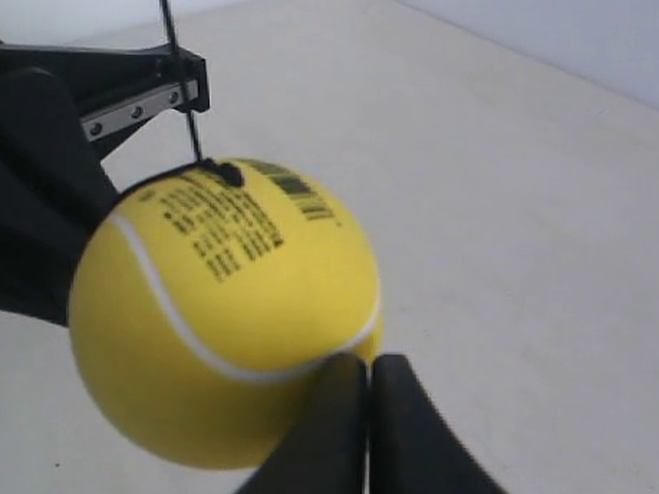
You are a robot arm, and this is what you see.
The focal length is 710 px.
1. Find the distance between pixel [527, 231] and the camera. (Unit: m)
0.459
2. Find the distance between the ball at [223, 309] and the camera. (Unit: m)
0.106
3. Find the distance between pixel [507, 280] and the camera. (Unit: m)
0.420
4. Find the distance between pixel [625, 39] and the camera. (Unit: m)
0.604
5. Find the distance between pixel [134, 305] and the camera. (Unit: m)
0.107
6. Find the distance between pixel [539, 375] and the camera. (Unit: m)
0.356
